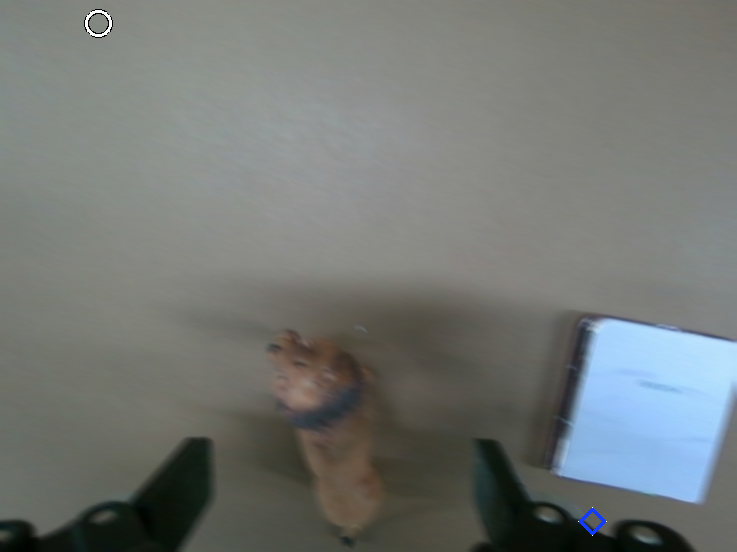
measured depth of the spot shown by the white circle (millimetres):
209
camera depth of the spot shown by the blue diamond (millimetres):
241
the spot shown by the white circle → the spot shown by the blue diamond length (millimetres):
357
